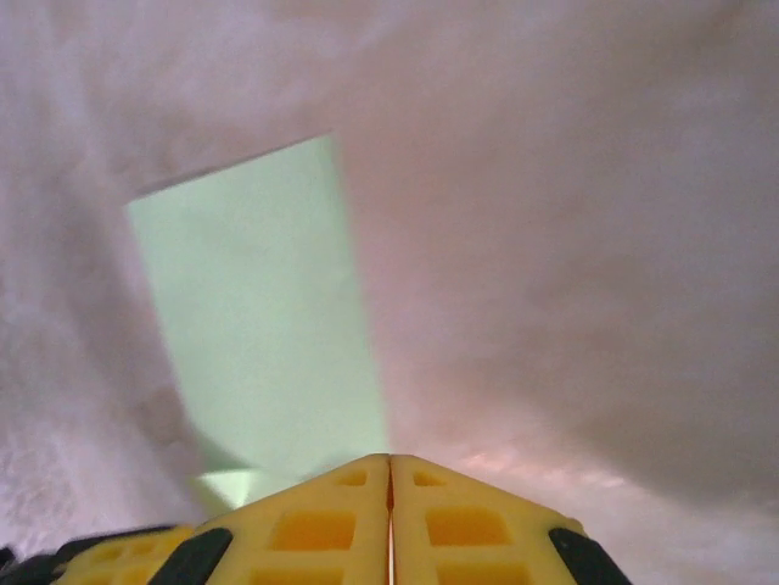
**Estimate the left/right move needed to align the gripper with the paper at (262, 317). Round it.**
left by 0.04 meters

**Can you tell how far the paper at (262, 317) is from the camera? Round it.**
0.15 meters

